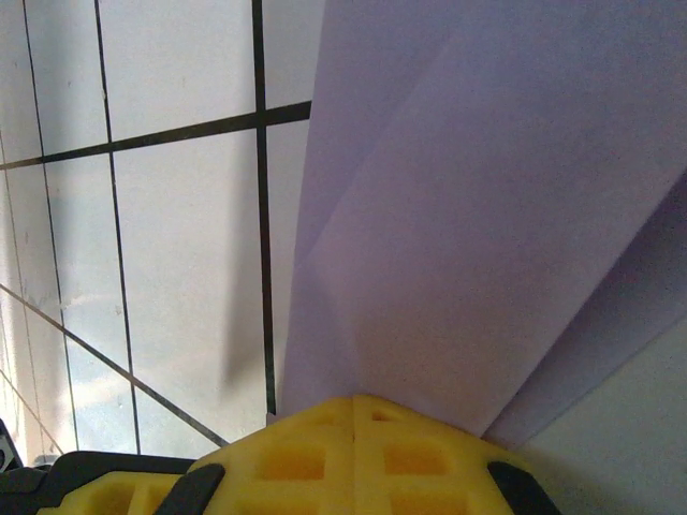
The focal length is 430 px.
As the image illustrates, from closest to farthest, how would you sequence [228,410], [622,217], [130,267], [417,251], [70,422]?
[622,217] → [417,251] → [228,410] → [130,267] → [70,422]

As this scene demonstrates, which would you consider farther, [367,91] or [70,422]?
[70,422]

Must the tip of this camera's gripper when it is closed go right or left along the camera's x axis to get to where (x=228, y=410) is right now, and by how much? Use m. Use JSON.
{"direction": "left", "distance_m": 0.039}

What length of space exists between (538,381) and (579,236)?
0.078ft

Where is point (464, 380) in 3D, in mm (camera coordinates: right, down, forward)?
(22, 21, 77)

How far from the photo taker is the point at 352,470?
0.202 ft

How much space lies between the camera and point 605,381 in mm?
61

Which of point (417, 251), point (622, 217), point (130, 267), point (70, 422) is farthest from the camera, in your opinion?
point (70, 422)

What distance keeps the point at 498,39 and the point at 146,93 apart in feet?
0.405

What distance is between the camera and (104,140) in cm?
17.4

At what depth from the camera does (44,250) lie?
0.260 m

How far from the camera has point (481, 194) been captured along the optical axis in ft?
0.231

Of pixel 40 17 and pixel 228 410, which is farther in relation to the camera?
pixel 40 17

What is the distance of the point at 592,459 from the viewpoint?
0.064 metres

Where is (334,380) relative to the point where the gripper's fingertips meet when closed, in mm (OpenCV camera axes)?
(-4, -7, 5)

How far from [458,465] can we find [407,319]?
0.091ft

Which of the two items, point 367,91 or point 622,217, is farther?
point 367,91

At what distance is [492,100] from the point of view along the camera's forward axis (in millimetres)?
67

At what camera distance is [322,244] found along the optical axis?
95 mm

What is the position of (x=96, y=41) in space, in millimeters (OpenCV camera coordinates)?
(-98, -88, 167)

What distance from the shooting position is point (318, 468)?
0.232 feet

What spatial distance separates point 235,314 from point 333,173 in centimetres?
5.7

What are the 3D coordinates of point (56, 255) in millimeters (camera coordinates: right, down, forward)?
(-166, -4, 243)

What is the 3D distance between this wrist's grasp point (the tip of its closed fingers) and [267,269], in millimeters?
43

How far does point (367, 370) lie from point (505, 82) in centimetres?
6.0

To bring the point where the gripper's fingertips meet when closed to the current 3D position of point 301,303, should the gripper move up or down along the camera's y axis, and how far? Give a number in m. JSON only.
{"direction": "up", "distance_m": 0.024}

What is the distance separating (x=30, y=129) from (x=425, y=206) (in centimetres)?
26.8
